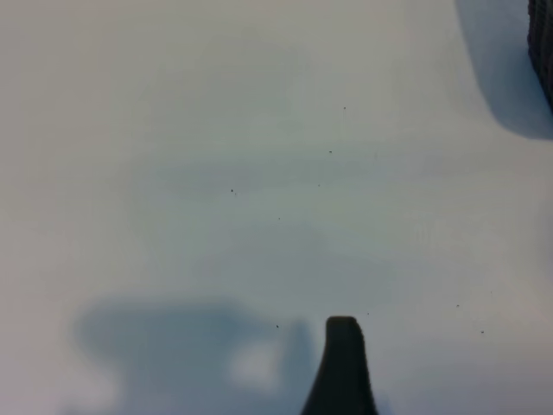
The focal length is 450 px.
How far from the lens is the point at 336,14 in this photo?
0.450 m

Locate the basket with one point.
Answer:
(543, 44)

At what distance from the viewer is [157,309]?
0.307 m

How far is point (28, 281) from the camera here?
319 millimetres

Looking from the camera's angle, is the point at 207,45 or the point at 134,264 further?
the point at 207,45

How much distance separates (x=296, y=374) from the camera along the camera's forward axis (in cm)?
28.4

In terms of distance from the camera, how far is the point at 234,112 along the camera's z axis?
39.0 cm

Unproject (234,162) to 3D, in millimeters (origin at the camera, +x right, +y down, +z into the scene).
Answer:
(-39, -27, 364)

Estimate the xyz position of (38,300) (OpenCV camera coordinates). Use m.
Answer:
(-0.169, 0.072, 0.312)

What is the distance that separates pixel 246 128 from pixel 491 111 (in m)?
0.209

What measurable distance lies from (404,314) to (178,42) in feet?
1.054

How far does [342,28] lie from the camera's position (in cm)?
43.9

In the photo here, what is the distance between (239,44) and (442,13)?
204 millimetres

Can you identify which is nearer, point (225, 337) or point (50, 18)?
point (225, 337)

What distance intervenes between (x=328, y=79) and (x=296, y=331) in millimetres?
226

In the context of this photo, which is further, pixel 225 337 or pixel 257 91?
pixel 257 91

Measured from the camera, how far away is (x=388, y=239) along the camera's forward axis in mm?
328

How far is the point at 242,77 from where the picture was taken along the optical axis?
410mm
